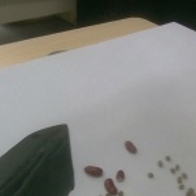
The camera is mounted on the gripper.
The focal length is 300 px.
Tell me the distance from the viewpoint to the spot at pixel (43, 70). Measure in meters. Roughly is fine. It's about 0.41 meters away.
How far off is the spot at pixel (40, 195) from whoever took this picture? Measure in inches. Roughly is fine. It's about 3 inches away.
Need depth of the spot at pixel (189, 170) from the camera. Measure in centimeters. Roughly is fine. 27 centimeters or so.
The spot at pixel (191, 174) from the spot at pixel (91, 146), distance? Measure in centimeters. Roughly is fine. Just about 10 centimeters.
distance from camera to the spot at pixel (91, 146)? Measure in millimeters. Looks like 298 millimeters.
